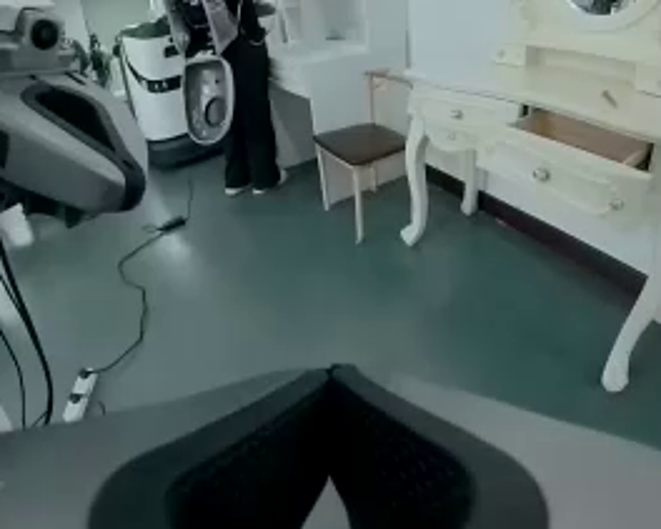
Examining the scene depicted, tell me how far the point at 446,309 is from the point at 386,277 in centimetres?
28.7

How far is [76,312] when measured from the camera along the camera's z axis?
1.555 m

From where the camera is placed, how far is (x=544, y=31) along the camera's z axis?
1.061 m

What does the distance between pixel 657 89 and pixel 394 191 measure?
1378 mm

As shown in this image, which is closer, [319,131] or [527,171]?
[527,171]

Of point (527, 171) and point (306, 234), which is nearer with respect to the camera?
point (527, 171)

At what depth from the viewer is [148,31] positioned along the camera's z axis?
7.185 ft

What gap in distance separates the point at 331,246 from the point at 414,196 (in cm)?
44.8

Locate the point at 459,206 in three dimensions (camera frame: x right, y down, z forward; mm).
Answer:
(664, -284, 1863)

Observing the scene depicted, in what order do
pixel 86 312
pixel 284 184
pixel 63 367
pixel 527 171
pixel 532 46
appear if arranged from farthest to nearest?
pixel 284 184 → pixel 86 312 → pixel 63 367 → pixel 532 46 → pixel 527 171

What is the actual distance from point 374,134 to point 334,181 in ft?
1.224

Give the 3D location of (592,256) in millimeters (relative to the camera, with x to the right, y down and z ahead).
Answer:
(1092, 2, 1406)

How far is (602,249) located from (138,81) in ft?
9.878

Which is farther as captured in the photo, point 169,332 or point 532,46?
point 169,332

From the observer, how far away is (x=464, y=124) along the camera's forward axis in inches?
42.53

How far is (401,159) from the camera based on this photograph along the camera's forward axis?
6.770ft

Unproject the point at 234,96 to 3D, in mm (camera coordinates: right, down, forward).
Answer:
(-486, -824, 1718)

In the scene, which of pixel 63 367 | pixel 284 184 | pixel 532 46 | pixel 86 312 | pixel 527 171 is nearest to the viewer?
pixel 527 171

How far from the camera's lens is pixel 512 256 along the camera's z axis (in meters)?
1.542

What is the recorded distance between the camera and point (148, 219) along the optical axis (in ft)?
6.916

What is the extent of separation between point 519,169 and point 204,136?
5.178 feet

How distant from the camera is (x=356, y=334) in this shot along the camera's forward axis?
4.452 ft

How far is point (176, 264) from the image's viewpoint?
69.50 inches
